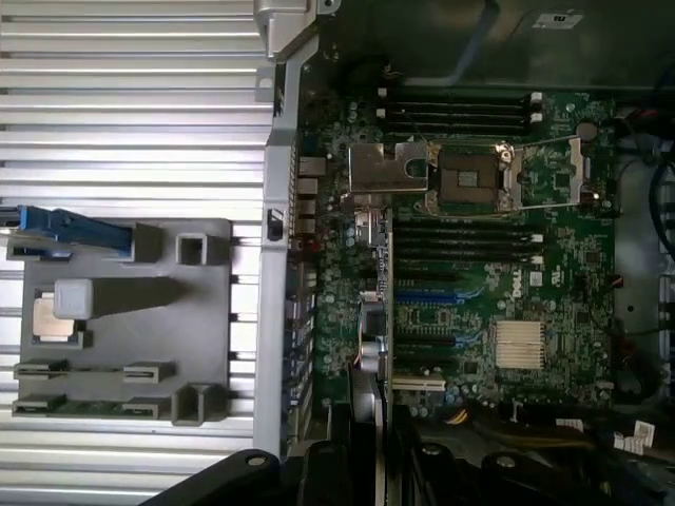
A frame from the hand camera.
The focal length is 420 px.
**Straight-line distance, pixel [335, 439] to pixel [83, 394] (inches)? Reply in plain English.**
About 16.4 inches.

**Please verify whether the lens is less than 10 inches from pixel [672, 104]. Write 1 for yes and 0 for no.**
0

**Which is nearest the camera out of pixel [335, 439] and pixel [255, 35]? Reply in plain English.**
It looks like pixel [335, 439] is nearer.

